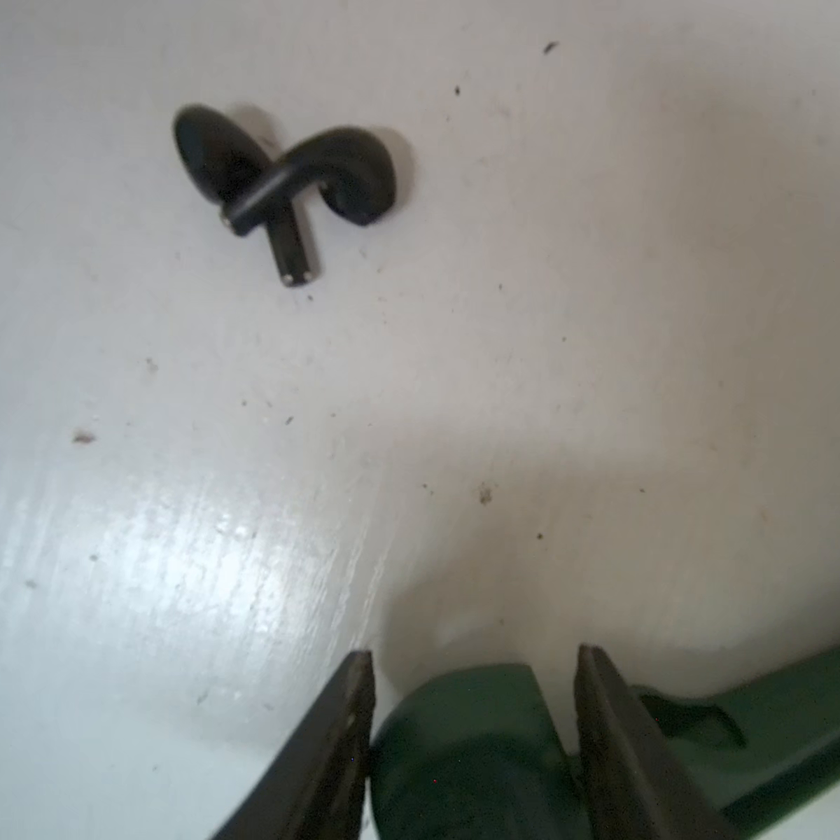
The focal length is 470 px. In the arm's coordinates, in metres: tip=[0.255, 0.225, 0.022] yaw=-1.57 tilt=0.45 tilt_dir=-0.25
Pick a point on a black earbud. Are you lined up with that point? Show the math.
Black earbud: pixel (345, 162)
Where the gripper would land: (468, 660)
Gap right in the picture ≈ -0.023 m
Gap up in the picture ≈ 0.092 m
Picture right, in the arm's axes = (cos(yaw), sin(yaw)) = (cos(-1.57), sin(-1.57)) = (0.001, -1.000)
Picture up, in the arm's axes = (-sin(yaw), cos(yaw)) = (1.000, 0.001)
Move = gap right × picture right + gap up × picture up = -0.023 × (0.001, -1.000) + 0.092 × (1.000, 0.001) = (0.092, 0.023) m
New position = tip + move = (0.255, 0.225) + (0.092, 0.023) = (0.347, 0.248) m
Distance to move = √(0.092² + 0.023²) = 0.095 m
Lined up (within 0.02 m)? 0.095 ≥ 0.02, so no
